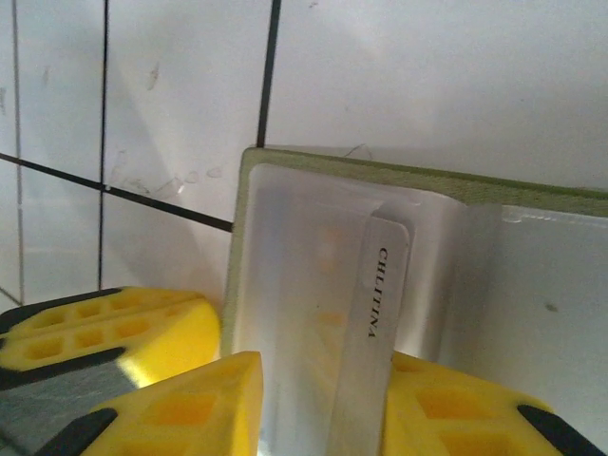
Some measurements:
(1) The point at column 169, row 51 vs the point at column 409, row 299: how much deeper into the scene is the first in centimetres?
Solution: ~5.7 cm
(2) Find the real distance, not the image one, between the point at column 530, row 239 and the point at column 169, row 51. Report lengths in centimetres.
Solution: ~14.2 cm
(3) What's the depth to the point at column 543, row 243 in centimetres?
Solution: ~7.4 cm
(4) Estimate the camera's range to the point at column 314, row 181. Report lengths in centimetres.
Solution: ~10.0 cm
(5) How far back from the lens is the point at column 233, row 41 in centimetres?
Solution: ~12.8 cm
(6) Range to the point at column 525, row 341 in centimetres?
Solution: ~7.7 cm
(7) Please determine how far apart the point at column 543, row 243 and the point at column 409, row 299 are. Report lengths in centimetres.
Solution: ~3.1 cm
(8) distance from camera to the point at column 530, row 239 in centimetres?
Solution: ~7.5 cm
